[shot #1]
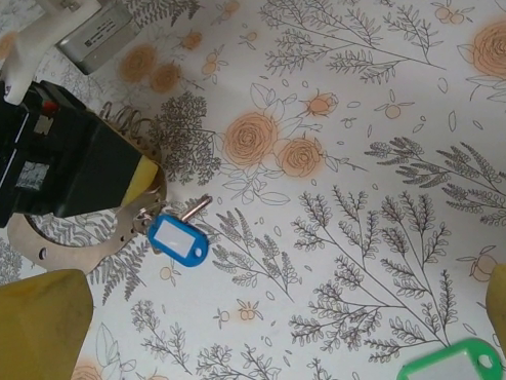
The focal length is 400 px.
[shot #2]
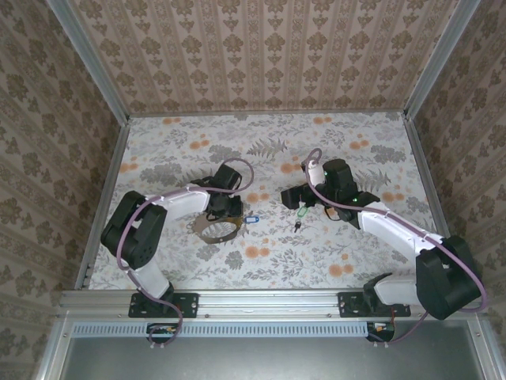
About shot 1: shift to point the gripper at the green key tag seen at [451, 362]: right 3.1 inches / down 4.1 inches
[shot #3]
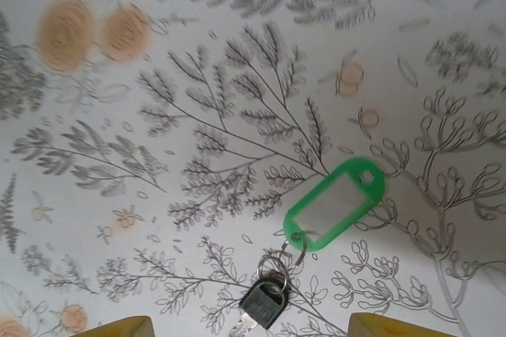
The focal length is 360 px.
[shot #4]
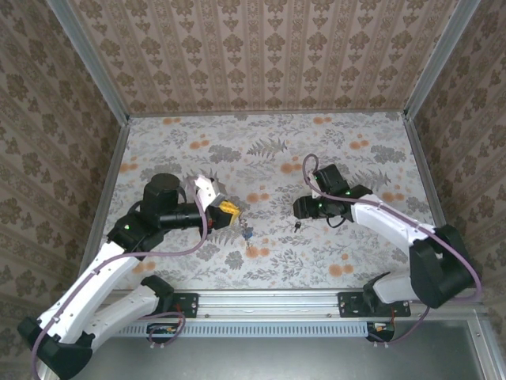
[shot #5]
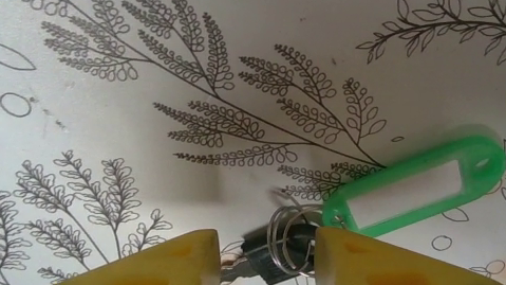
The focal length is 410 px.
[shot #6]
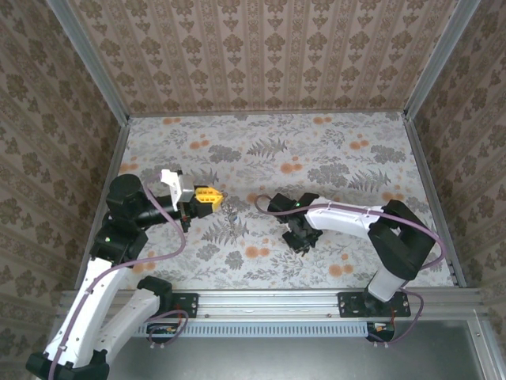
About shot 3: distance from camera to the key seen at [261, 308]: 6.4 inches
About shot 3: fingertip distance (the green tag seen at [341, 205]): 3.1 inches
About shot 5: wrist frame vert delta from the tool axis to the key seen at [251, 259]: down 0.6 inches
